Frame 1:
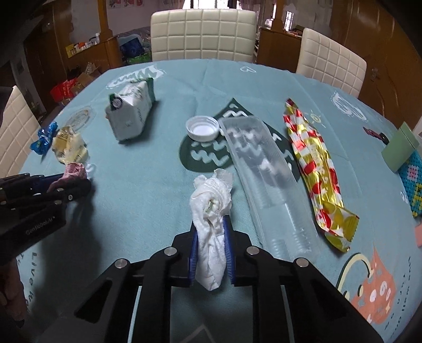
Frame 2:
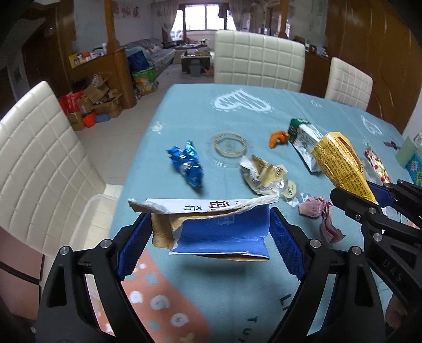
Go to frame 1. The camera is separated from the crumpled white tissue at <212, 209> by 11.1 cm.
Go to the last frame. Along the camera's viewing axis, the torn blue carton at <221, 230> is 10.2 cm out.
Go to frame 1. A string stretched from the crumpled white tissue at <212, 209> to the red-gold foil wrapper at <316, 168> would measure 12.2 cm.
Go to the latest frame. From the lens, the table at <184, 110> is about 37.5 cm away.
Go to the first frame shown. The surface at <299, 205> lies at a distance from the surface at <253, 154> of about 7.6 cm.
